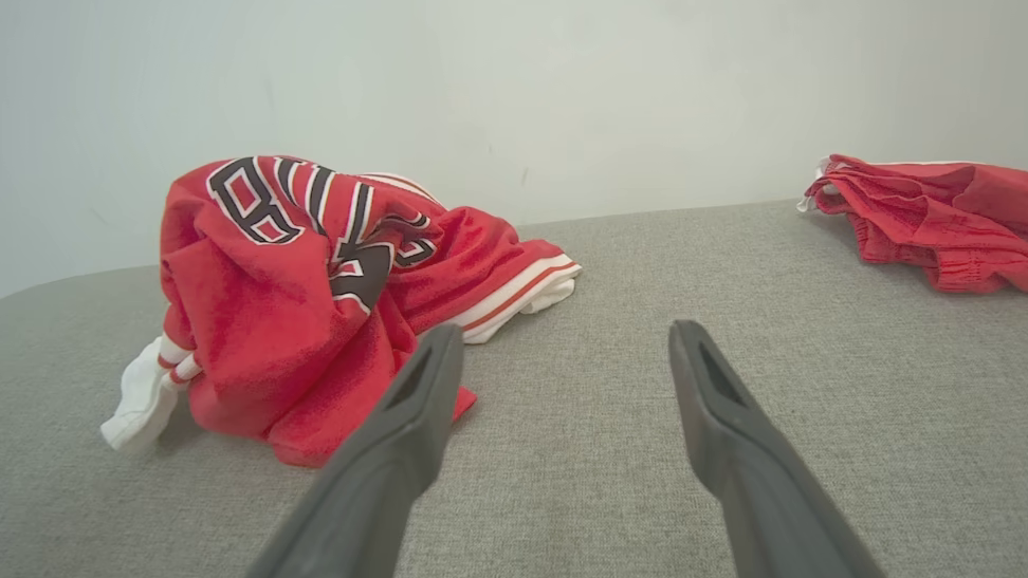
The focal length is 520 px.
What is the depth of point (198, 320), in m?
0.195
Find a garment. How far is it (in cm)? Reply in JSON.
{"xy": [323, 261], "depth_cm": 21.2}
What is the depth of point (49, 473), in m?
0.247
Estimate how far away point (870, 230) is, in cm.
30.9
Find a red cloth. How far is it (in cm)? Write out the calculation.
Location: (976, 222)
Opposite edges: (1001, 288), (1009, 168)
Size in pixels = sqrt((1009 - 1001)^2 + (288 - 168)^2) = 120 px
Real size: about 6.3 cm
Depth = focal length * real size / size in pixels = 520 * 6.3 / 120 = 27.3 cm
